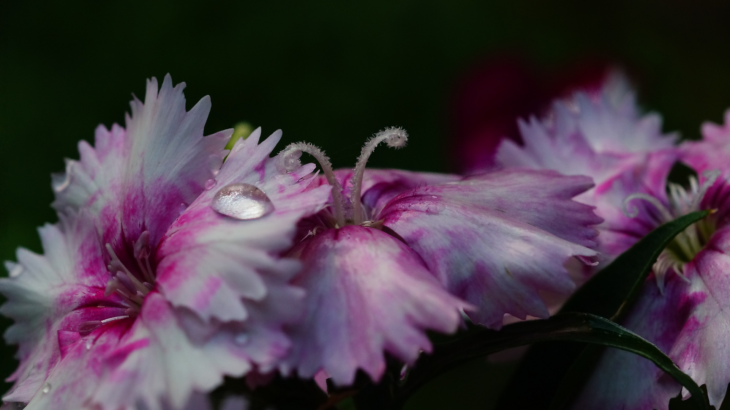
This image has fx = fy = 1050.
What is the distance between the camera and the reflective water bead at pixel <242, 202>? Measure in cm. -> It's roughly 7.0 cm from the lens.
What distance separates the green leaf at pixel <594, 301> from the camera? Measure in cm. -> Around 8.1 cm.
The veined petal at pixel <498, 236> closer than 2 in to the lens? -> no
